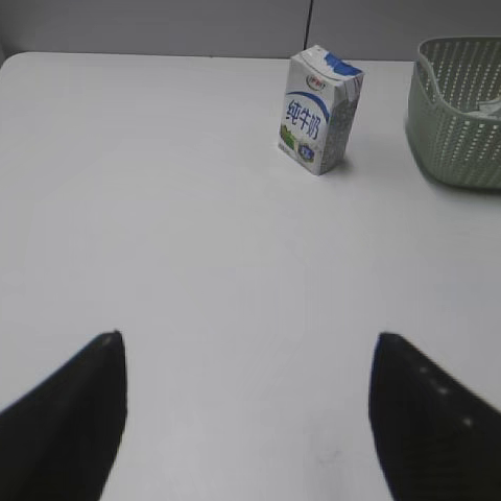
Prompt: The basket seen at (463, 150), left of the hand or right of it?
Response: Relative to my fingers, the basket is on my right.

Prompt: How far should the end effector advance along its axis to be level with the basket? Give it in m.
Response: The basket lies ahead of the gripper tips, along the gripper axis, by 0.37 m.

